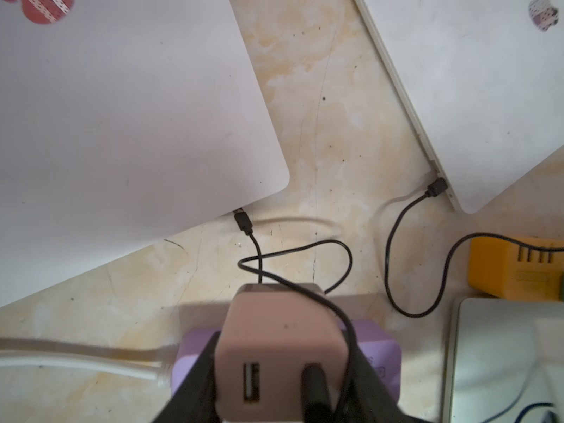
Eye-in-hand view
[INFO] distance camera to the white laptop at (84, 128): 14.1 centimetres.
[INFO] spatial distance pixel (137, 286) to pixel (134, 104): 11.3 centimetres.
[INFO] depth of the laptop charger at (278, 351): 6.9 centimetres.
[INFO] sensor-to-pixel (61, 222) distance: 14.1 centimetres.
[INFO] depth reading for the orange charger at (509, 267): 19.1 centimetres.
